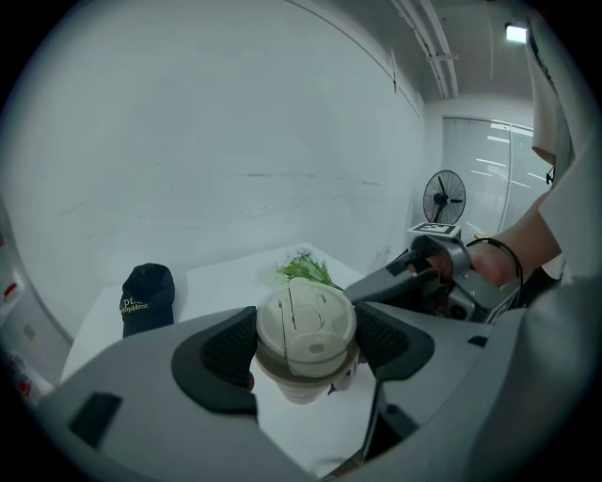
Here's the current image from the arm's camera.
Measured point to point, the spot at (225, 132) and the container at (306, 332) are 0.59 metres apart.
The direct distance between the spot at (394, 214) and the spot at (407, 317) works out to 1.53 metres.
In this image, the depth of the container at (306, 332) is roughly 0.09 metres.
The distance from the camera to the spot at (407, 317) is 0.07 metres.
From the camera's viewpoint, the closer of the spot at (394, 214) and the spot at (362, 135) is the spot at (362, 135).
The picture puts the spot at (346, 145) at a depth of 0.70 metres.
